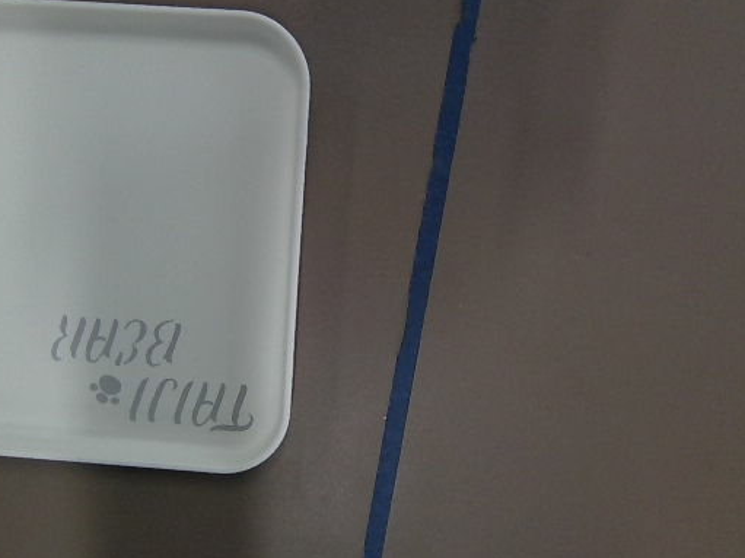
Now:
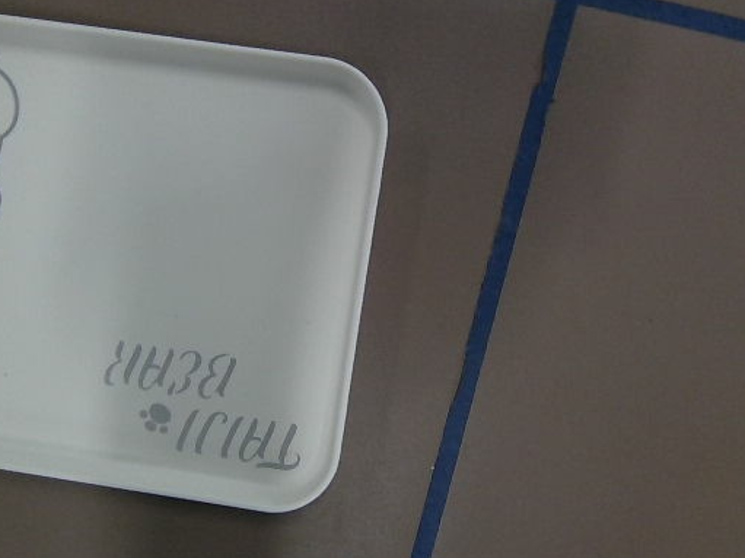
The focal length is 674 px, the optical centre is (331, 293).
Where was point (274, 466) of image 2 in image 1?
[228, 429]
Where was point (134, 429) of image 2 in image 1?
[85, 402]
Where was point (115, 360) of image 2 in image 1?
[61, 335]
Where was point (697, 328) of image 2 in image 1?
[636, 258]
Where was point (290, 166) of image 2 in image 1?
[218, 126]
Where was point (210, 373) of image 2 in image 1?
[156, 341]
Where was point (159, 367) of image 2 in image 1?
[105, 339]
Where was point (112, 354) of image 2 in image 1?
[57, 329]
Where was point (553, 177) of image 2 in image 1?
[481, 116]
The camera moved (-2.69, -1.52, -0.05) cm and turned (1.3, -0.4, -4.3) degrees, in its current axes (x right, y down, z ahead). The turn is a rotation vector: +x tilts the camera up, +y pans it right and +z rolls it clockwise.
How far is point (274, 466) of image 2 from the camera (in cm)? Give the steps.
Match in image 1: (228, 429)
Lens distortion: small
Corrected for the turn = (228, 429) rotated by (-1.3, 0.4, 4.3) degrees = (222, 437)
Parallax in x = 222 − 274 = -52 px
Pixels from centre = 222 − 331 = -109 px
Depth = (focal length × move right − pixels from centre × move ahead) / parallax = (674 × (-2.69) − (-109) × (-0.05)) / (-52) = (-1813.06 − 5.45) / (-52) = -1818.51 / (-52) = 35.0 cm
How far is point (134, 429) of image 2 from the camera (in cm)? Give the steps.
Match in image 1: (85, 402)
Lens distortion: small
Corrected for the turn = (85, 402) rotated by (-1.3, 0.4, 4.3) degrees = (81, 399)
Parallax in x = 81 − 134 = -53 px
Pixels from centre = 81 − 331 = -250 px
Depth = (focal length × move right − pixels from centre × move ahead) / parallax = (674 × (-2.69) − (-250) × (-0.05)) / (-53) = (-1813.06 − 12.5) / (-53) = -1825.56 / (-53) = 34.4 cm
